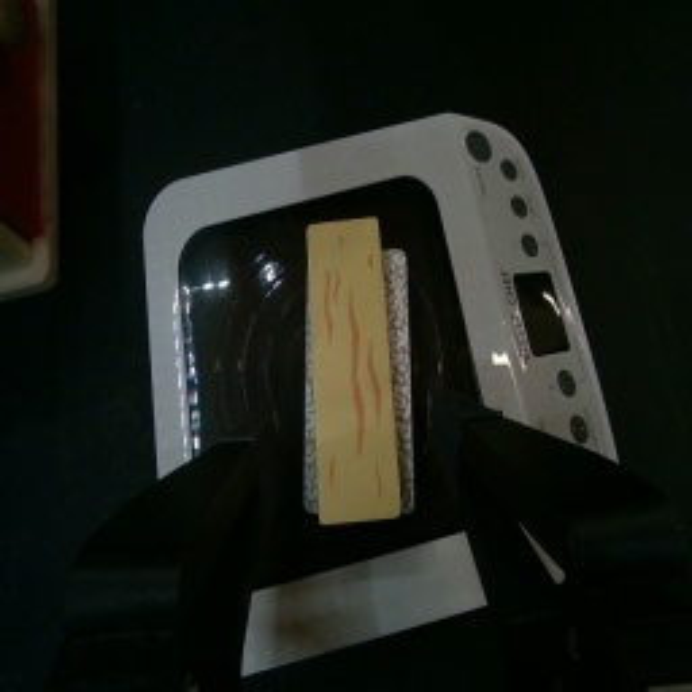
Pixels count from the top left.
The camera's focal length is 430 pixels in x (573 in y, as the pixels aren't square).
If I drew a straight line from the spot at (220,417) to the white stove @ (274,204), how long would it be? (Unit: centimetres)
Approx. 6.7 cm
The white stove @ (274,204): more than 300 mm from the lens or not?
No
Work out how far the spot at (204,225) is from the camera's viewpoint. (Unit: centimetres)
Approx. 17.1 cm
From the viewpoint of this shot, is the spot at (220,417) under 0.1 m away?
No
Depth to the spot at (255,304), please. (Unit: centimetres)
Approx. 16.8 cm
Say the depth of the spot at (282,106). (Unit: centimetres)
Approx. 19.2 cm
